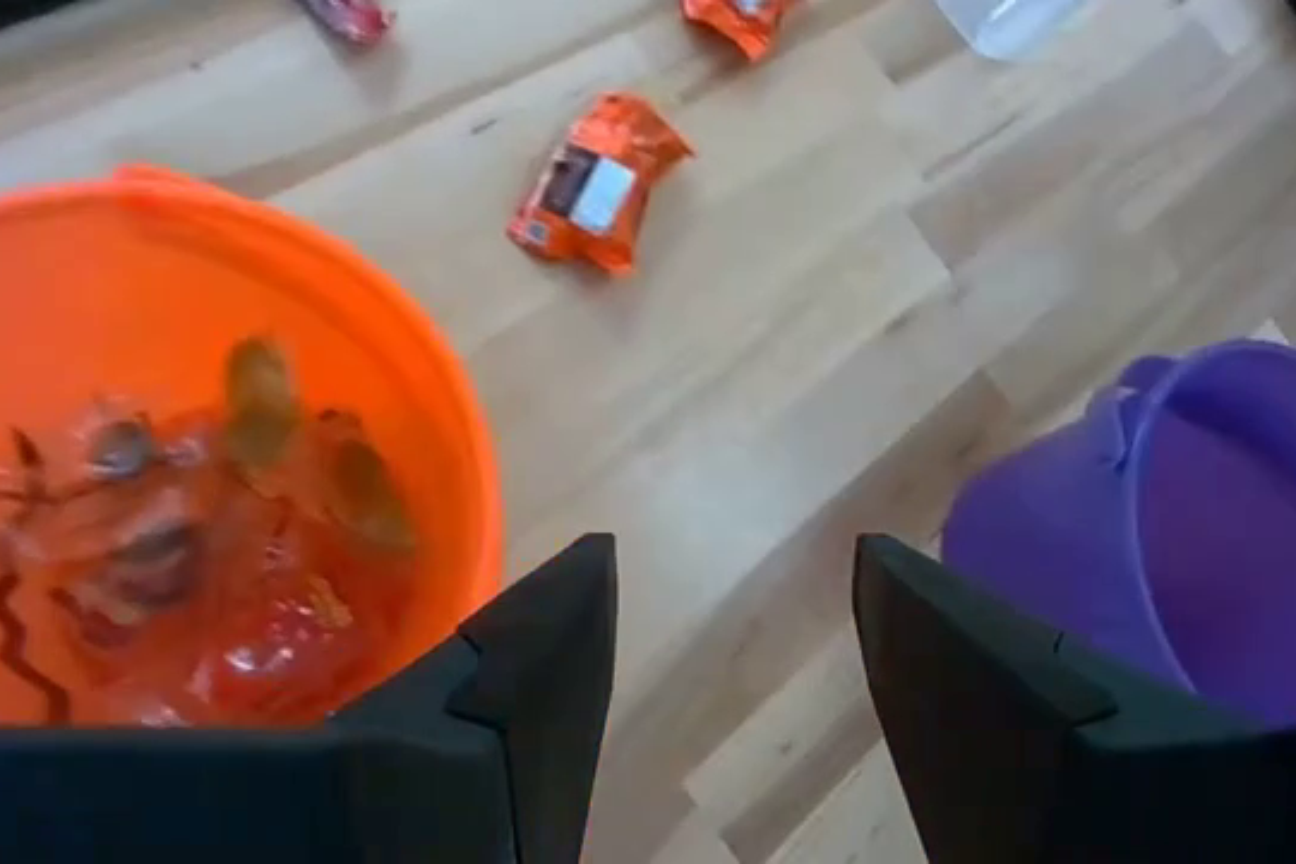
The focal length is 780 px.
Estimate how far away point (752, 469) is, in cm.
32.2
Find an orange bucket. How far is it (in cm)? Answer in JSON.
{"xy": [90, 286], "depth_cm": 18.5}
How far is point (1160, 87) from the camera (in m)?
0.456
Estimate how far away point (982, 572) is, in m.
0.315
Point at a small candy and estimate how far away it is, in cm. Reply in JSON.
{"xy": [577, 219], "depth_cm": 30.0}
